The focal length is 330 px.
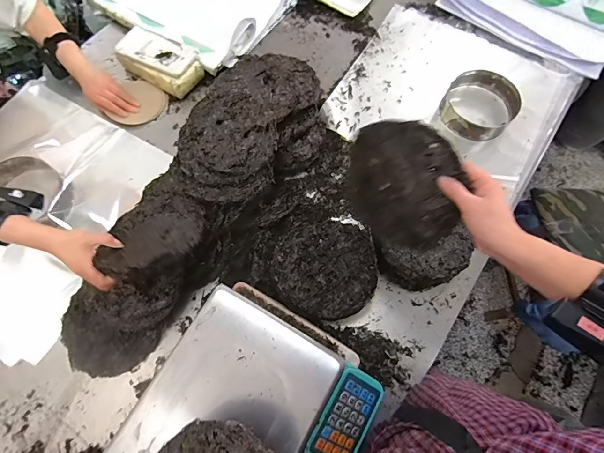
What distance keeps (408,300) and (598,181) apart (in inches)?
64.85

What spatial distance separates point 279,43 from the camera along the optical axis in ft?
3.130

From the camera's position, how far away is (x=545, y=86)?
879mm

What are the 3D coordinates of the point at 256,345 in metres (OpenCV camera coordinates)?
(-0.068, 0.179, 0.493)

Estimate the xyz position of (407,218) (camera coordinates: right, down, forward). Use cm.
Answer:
(16.0, -1.1, 49.3)

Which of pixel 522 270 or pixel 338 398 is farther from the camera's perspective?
pixel 338 398

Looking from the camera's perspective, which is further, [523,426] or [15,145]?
[15,145]

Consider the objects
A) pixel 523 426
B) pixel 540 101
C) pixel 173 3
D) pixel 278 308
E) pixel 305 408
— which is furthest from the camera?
pixel 173 3

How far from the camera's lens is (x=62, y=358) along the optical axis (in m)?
0.651

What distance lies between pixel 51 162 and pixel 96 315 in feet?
1.204

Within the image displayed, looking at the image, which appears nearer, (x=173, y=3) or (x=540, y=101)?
(x=540, y=101)

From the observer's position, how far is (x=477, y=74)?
828 mm

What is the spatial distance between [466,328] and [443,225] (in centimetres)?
110.9

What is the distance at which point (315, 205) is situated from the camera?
2.484ft

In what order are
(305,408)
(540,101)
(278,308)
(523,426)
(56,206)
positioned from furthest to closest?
(540,101)
(56,206)
(278,308)
(305,408)
(523,426)

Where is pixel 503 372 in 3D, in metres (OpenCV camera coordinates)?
(0.808, 0.585, 1.287)

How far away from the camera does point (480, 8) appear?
36.85 inches

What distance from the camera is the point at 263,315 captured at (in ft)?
1.690

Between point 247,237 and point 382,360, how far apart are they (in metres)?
0.367

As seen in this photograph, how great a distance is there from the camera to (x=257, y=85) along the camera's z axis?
0.728 m

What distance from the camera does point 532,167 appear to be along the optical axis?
2.568 feet

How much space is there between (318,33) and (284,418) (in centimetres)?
96.1

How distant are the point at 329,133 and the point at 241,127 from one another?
0.243 m
